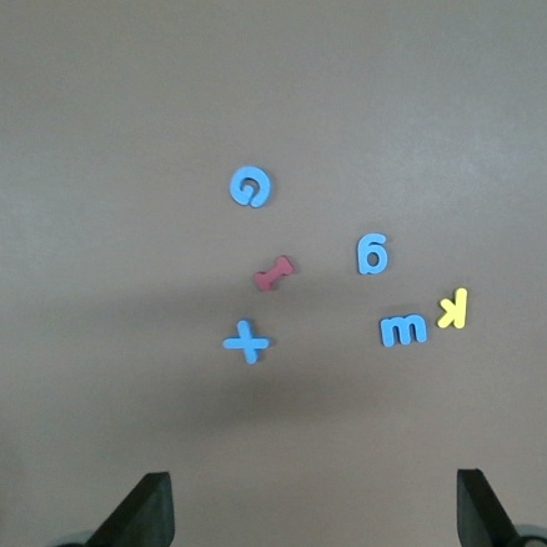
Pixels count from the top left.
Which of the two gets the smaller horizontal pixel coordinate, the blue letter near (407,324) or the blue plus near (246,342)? the blue plus
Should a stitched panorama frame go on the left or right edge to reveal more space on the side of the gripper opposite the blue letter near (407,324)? left
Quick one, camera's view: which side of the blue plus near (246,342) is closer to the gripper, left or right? right
